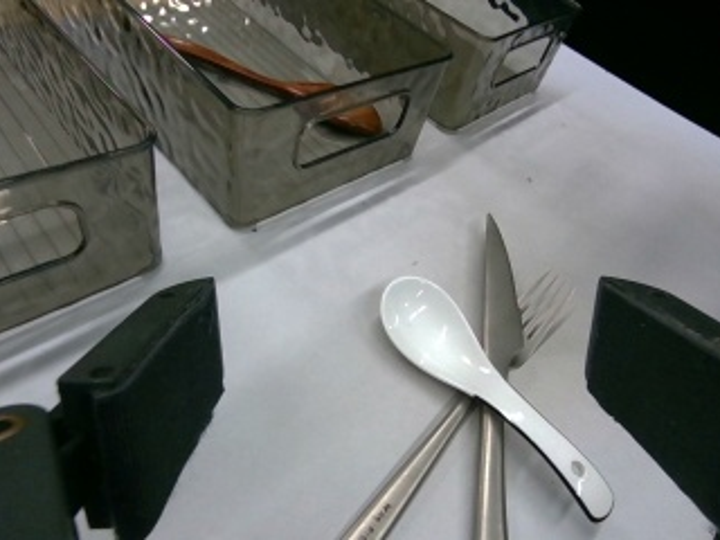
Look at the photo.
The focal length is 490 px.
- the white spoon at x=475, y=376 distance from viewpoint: 22.6 cm
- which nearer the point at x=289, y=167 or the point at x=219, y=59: the point at x=289, y=167
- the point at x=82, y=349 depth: 20.7 cm
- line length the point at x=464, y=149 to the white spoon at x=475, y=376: 20.2 cm
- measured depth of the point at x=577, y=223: 34.3 cm
